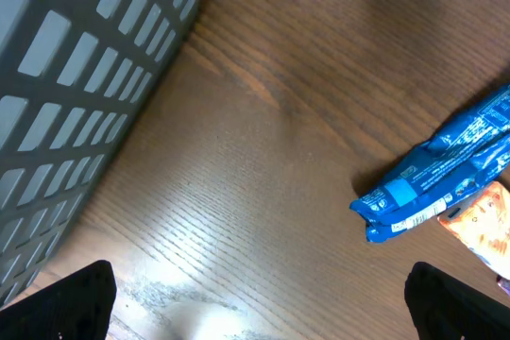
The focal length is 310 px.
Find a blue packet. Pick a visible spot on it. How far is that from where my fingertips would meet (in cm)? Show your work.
Where the fingertips would meet: at (254, 279), depth ≈ 9.5 cm
Blue packet: at (458, 161), depth ≈ 25.6 cm
Ahead = object depth - fingertip depth = 25.6 - 9.5 = 16.1 cm
Right of the fingertips ≈ 16.9 cm
Down from the fingertips ≈ -4.2 cm
Total distance = sqrt(ahead^2 + right^2 + down^2) = sqrt(16.1^2 + 16.9^2 + (-4.2)^2) = 23.7 cm
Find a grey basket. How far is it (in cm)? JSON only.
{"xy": [61, 60], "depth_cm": 13.2}
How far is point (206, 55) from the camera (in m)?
0.279
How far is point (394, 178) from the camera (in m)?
0.259
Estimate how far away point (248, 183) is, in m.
0.286
